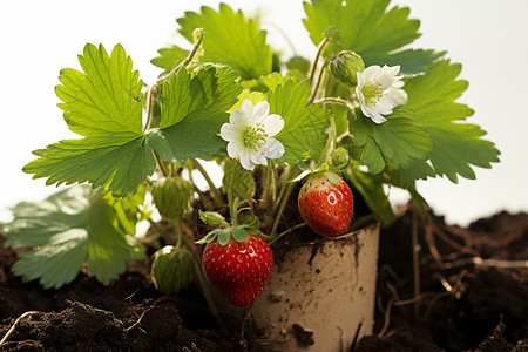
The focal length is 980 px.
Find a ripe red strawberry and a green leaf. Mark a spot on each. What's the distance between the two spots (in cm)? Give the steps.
Ripe red strawberry: at (238, 268), depth ≈ 34.0 cm
Green leaf: at (100, 126), depth ≈ 35.1 cm
Gap across the image ≈ 7.0 cm
Depth gap = 35.1 - 34.0 = 1.1 cm
Total distance = √(gap across the image² + depth gap²) = √(7.0² + 1.1²) = 7.1 cm
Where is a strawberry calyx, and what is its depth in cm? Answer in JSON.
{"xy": [229, 231], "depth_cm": 34.0}
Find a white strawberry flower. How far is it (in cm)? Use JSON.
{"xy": [252, 134], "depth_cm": 34.5}
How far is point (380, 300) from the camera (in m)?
0.474
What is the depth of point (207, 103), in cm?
35.0
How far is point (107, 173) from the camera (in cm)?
34.6
